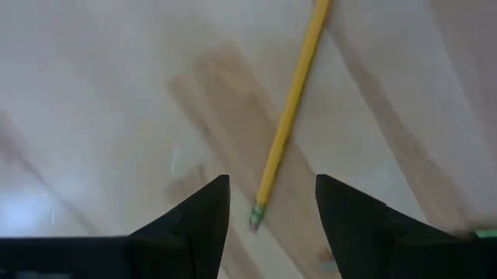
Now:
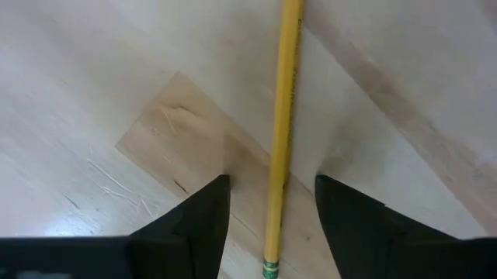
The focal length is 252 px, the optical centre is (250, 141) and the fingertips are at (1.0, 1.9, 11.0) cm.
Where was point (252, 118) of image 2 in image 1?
[273, 87]
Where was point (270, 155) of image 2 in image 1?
[279, 117]
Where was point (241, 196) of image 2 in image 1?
[249, 144]
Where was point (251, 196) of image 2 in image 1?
[256, 144]
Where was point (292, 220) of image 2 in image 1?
[284, 176]
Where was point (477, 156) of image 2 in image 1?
[427, 153]
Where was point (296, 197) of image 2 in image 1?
[292, 157]
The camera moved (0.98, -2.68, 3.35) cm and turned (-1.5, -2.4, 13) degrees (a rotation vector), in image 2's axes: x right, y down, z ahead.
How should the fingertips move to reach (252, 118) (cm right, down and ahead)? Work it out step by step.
In image 1: (273, 87)
Lens distortion: small
With the camera's turn undone = (273, 87) rotated by (1.5, 2.4, -13) degrees = (270, 75)
Parallax in y = 75 - 118 = -43 px
Pixels from centre = 75 - 141 = -66 px
Depth = (focal length · move down - pixels from centre · move ahead) / parallax = (252 · (-2.68) - (-66) · 3.35) / (-43) = (-675.36 - (-221.1)) / (-43) = -454.26 / (-43) = 10.6 cm
Right of the camera = (x - centre x) · depth / focal length = (252 - 250) · 10.6 / 252 = 0.1 cm
Down from the camera = (y - centre y) · depth / focal length = (118 - 141) · 10.6 / 252 = -1.0 cm
From the fingertips = (right, down, depth) - fingertips = (0.1, -1.0, 10.6) - (1.0, 1.9, 11.0) = (-0.9, -2.9, -0.4) cm
Between the fingers? no
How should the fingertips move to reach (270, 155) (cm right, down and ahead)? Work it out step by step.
In image 1: (279, 117)
Lens distortion: small
With the camera's turn undone = (279, 117) rotated by (1.5, 2.4, -13) degrees = (283, 103)
Parallax in y = 103 - 155 = -52 px
Pixels from centre = 103 - 141 = -38 px
Depth = (focal length · move down - pixels from centre · move ahead) / parallax = (252 · (-2.68) - (-38) · 3.35) / (-52) = (-675.36 - (-127.3)) / (-52) = -548.06 / (-52) = 10.5 cm
Right of the camera = (x - centre x) · depth / focal length = (270 - 250) · 10.5 / 252 = 0.8 cm
Down from the camera = (y - centre y) · depth / focal length = (155 - 141) · 10.5 / 252 = 0.6 cm
From the fingertips = (right, down, depth) - fingertips = (0.8, 0.6, 10.5) - (1.0, 1.9, 11.0) = (-0.2, -1.3, -0.5) cm
Between the fingers? maybe
